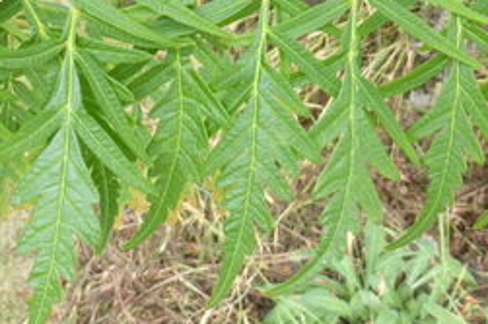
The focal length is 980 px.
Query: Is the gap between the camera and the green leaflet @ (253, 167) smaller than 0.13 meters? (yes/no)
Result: No.
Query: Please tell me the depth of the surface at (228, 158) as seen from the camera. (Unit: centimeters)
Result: I'd say 29.5 centimeters.
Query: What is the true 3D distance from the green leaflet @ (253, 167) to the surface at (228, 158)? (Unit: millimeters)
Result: My estimate is 8 millimeters.
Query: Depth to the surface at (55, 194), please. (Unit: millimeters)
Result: The surface at (55, 194) sits about 283 millimeters away.
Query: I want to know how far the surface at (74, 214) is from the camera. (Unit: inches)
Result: Its depth is about 11.1 inches.
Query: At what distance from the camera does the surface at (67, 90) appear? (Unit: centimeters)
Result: Maybe 29.0 centimeters.
